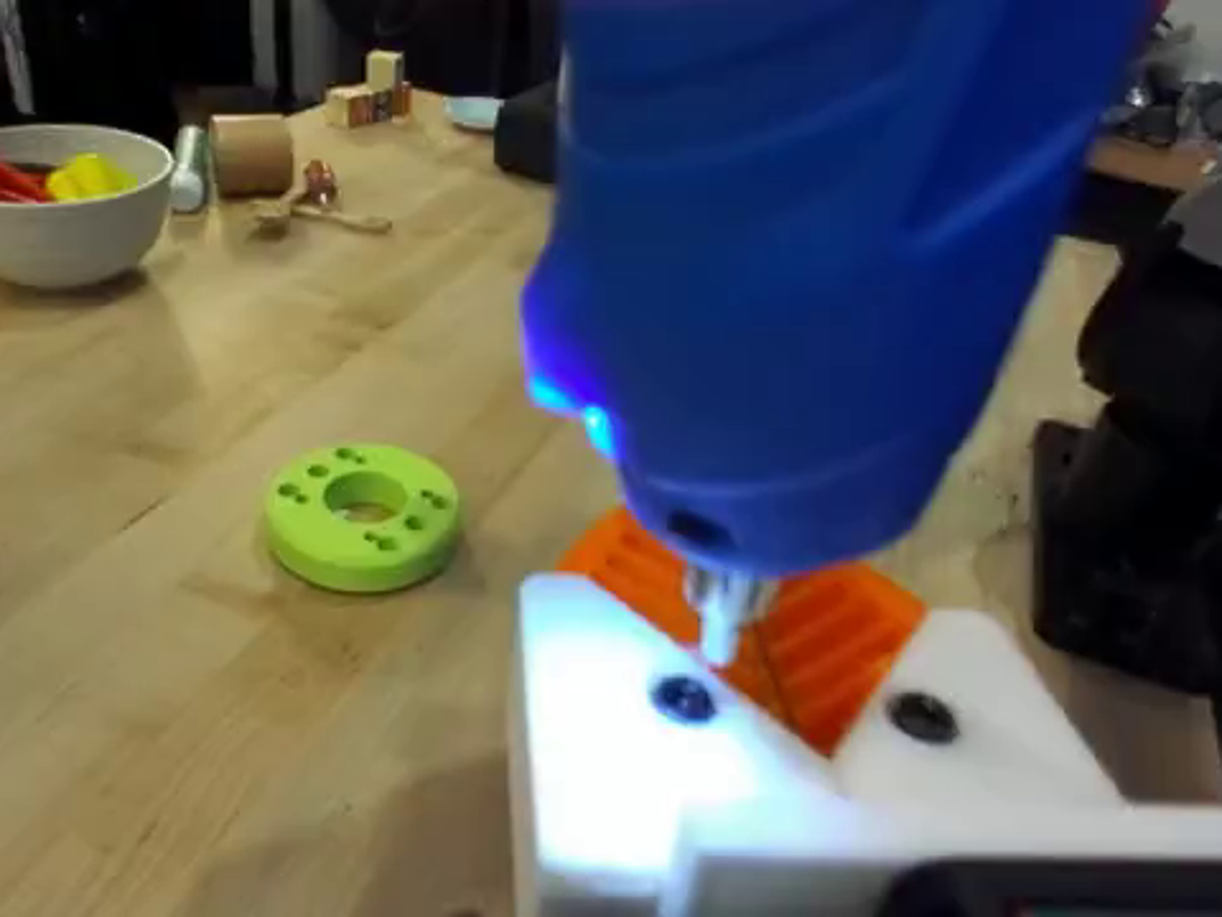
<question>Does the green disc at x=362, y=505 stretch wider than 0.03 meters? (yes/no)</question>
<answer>yes</answer>
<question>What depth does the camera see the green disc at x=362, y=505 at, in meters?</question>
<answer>0.441</answer>
